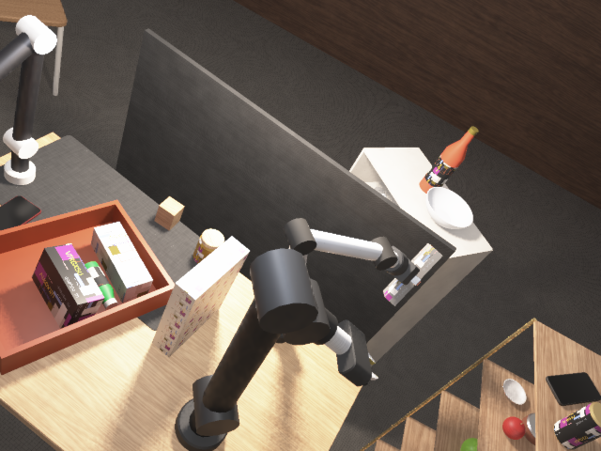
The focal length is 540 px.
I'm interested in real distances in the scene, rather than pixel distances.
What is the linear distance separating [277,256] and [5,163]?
977mm

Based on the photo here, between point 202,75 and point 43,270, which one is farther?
point 202,75

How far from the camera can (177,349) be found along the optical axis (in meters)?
1.297

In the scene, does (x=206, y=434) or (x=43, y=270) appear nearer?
(x=206, y=434)

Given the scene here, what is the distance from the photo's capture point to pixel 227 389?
987 mm

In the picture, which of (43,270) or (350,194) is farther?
(350,194)

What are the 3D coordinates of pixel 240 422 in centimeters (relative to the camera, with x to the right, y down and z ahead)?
(-13.8, 45.4, 124.1)

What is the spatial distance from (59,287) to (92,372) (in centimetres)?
20.1

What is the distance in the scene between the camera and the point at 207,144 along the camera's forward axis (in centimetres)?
180.8

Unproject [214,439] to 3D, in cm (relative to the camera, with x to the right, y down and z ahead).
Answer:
(-18.5, 46.0, 115.7)

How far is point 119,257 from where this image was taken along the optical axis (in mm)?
1309

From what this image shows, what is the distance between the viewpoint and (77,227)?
138.0 centimetres

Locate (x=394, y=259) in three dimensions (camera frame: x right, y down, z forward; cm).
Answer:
(21.2, 7.7, 120.7)

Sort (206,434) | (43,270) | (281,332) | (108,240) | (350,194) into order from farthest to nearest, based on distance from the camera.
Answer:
(350,194) → (108,240) → (43,270) → (206,434) → (281,332)

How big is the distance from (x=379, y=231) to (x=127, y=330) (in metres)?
0.794

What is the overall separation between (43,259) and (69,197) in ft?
0.977

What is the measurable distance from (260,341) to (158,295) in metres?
0.511

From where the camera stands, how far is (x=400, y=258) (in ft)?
4.181

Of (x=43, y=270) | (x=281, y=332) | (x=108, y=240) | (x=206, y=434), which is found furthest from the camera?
(x=108, y=240)

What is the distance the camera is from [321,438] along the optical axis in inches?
50.89

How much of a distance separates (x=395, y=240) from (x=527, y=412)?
2.067 ft

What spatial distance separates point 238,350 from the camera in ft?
2.950

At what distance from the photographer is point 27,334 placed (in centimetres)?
117.5
